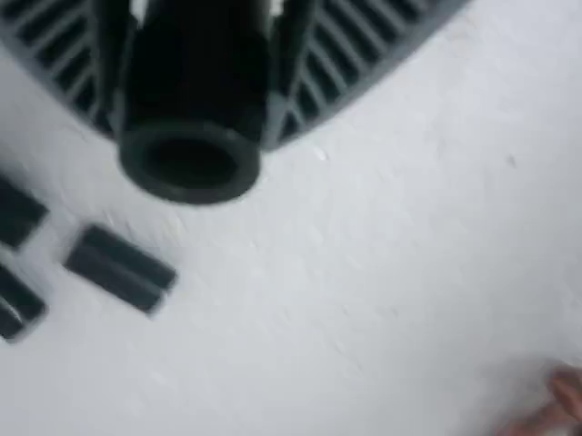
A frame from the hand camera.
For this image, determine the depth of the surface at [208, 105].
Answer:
7.5cm
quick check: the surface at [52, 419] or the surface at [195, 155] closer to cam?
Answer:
the surface at [195, 155]
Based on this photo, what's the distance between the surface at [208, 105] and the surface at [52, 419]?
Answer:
23.3cm
